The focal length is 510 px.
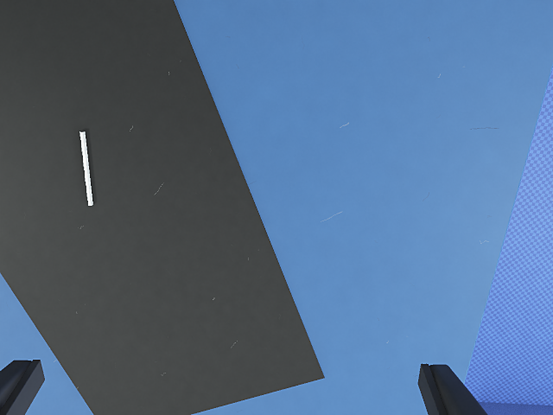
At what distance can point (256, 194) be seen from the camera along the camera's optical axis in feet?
1.345

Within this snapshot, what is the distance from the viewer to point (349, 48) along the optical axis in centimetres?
36.5

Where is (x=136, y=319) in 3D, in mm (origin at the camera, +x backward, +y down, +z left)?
(-457, 101, 126)

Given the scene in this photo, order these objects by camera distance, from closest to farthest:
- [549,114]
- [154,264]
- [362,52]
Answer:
[362,52], [154,264], [549,114]

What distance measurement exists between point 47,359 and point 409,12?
1.418ft

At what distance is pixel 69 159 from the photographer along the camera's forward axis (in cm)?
39.6

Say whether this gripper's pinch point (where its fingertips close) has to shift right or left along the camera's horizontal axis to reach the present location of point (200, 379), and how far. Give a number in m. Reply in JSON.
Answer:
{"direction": "left", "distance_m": 0.060}

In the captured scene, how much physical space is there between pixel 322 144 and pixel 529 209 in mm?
1028

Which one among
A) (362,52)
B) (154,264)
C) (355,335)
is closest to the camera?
(362,52)

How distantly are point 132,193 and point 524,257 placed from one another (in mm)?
1167

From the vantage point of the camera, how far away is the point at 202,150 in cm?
39.4

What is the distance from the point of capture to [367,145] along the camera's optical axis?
39.4 centimetres

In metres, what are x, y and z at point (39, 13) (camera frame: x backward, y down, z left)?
(-0.354, -0.135, 0.165)

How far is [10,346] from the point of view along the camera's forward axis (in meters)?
0.469

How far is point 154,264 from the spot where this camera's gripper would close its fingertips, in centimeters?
31.6

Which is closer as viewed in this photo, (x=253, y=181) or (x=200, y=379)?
(x=253, y=181)

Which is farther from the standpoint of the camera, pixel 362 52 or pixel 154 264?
pixel 154 264

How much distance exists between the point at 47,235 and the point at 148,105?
0.144m

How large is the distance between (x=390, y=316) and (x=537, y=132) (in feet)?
2.959

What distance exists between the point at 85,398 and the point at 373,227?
324 mm

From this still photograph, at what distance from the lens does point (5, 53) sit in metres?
0.364

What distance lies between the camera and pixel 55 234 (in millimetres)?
423

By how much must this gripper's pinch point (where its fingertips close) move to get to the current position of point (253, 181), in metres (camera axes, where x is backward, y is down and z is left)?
(-0.274, -0.063, 0.006)

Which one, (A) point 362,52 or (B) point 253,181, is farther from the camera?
(B) point 253,181

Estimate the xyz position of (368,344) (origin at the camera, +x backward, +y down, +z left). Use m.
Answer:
(-0.470, 0.127, -0.085)

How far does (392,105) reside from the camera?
381mm

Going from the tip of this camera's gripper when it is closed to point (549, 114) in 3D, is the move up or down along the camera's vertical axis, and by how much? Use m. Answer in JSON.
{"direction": "up", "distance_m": 0.252}
